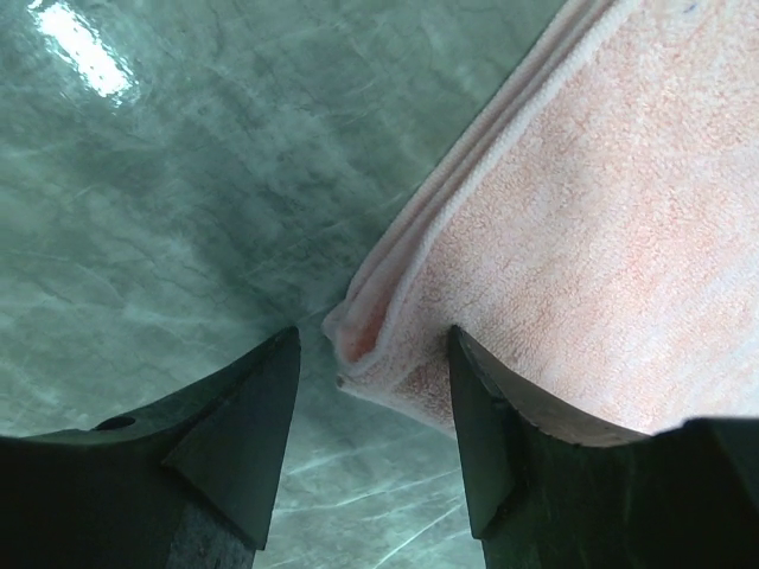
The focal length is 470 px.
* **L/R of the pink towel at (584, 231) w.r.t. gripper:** right
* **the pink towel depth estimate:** 15.0 cm
